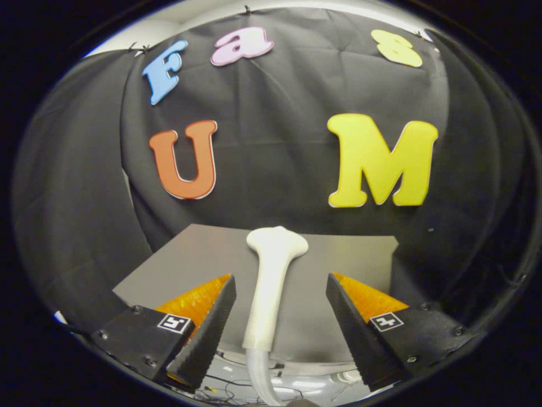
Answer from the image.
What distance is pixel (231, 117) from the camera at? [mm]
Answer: 458 mm
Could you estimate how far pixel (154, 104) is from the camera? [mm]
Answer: 450 mm
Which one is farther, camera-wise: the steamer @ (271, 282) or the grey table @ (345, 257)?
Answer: the grey table
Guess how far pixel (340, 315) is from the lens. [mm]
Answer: 97 mm
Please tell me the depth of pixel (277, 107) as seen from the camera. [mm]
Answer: 432 mm
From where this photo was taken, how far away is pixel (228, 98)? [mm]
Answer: 433 mm
